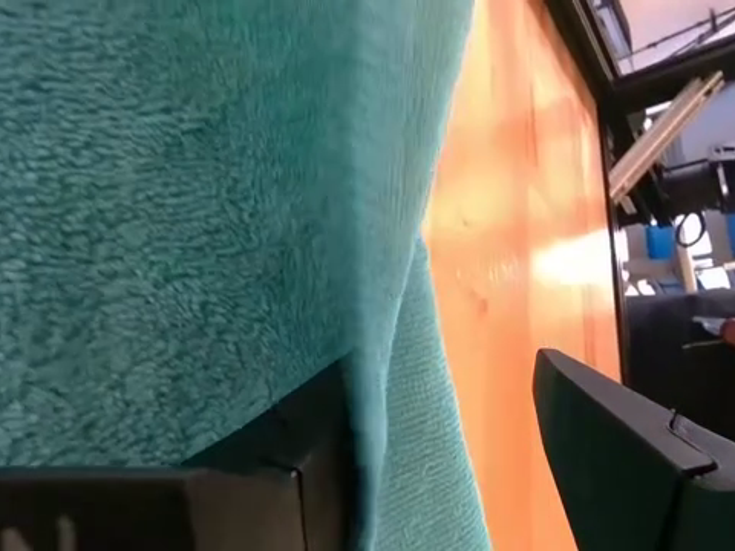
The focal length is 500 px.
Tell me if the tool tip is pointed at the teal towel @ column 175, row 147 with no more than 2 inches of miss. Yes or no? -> no
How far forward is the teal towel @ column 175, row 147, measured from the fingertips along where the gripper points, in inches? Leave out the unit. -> 0.3
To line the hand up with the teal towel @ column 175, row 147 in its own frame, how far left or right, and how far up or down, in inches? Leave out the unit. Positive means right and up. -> [-2.3, 1.8]
